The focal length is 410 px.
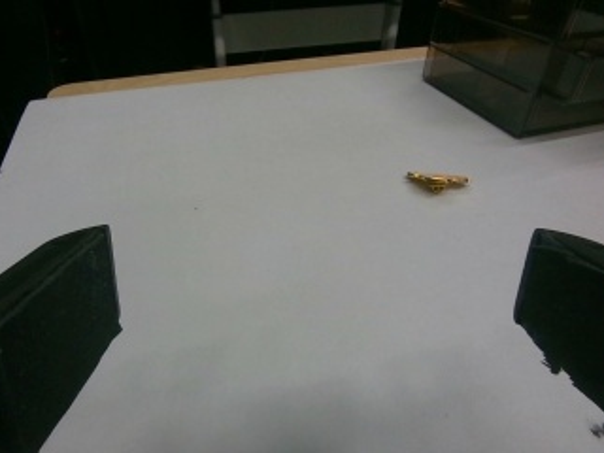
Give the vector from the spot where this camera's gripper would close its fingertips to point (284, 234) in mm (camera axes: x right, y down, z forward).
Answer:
(-13, -3, 114)

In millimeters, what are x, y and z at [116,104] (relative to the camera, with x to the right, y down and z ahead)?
(-168, -110, 360)

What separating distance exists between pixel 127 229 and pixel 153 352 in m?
0.088

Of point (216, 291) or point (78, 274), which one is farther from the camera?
point (216, 291)

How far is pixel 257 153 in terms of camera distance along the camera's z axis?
296mm

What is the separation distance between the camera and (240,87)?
1.292 ft

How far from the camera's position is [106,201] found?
24.9 centimetres

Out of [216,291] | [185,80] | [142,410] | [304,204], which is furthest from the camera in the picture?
[185,80]

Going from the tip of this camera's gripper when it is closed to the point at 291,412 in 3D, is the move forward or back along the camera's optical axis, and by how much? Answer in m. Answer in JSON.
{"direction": "forward", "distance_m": 0.038}

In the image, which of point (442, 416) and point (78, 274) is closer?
point (78, 274)

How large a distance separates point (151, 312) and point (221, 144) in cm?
15.9

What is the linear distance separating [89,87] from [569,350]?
19.43 inches

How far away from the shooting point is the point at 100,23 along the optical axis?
136.4 centimetres

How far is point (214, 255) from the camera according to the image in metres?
0.214

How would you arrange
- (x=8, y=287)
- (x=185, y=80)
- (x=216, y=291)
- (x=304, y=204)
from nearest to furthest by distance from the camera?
(x=8, y=287)
(x=216, y=291)
(x=304, y=204)
(x=185, y=80)

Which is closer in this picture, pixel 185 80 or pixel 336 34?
pixel 185 80

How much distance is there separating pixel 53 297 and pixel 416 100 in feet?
1.194

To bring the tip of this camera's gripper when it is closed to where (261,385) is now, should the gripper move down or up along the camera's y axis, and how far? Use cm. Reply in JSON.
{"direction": "down", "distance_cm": 5.5}

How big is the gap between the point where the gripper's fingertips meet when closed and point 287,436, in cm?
7.5

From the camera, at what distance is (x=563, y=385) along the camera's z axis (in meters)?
0.165

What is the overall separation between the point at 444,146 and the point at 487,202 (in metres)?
0.071

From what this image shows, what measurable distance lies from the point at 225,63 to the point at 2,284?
1732 mm

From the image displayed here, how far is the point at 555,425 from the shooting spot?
0.152 m

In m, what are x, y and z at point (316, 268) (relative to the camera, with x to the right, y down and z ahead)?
(0.007, 0.021, 0.208)

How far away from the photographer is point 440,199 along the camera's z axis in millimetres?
258

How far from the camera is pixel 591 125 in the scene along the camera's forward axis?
0.340 meters

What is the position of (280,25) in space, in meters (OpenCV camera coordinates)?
(-0.089, -0.801, 1.626)
